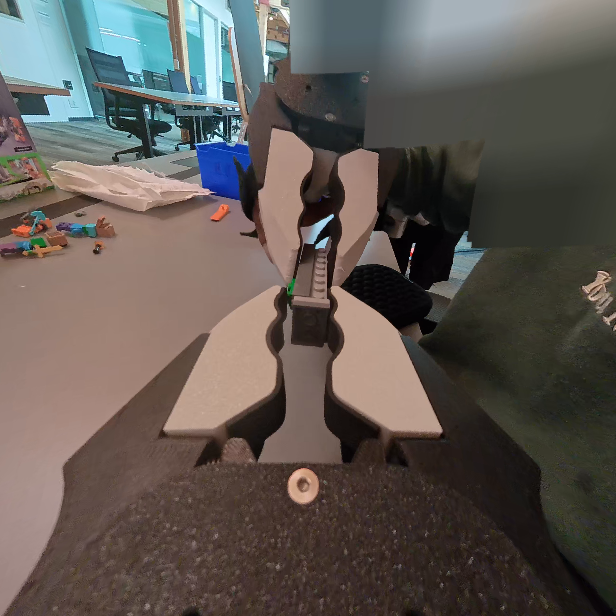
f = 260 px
The actual distance between the spot at pixel (83,271) and the spot at pixel (389,220) is close to 97.0 cm.
Between the spot at pixel (14,35) and the spot at pixel (83,271), the one lying at greater depth is the spot at pixel (14,35).
The photo places the spot at pixel (338,114) at a depth of 15.8 cm.
Comparing the spot at pixel (153,335) and the spot at pixel (399,213), the smaller distance from the camera belongs to the spot at pixel (153,335).
The distance from the camera to the spot at pixel (440,197) comes out to 34.3 cm.
